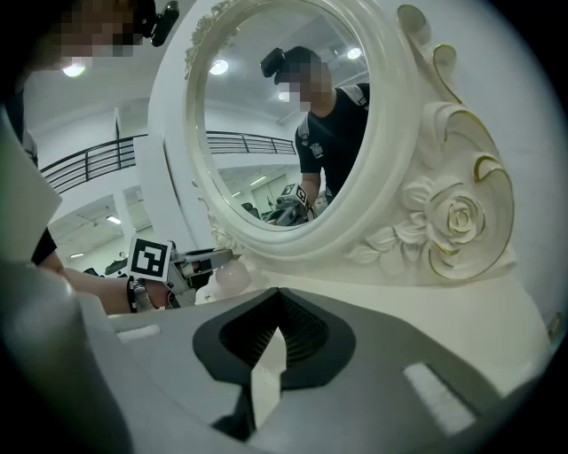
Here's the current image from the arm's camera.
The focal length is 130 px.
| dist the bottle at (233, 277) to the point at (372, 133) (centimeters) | 32.7 |
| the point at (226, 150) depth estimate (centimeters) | 297.2 |
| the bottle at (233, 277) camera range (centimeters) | 26.9 |
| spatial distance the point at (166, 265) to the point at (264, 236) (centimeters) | 18.7 |
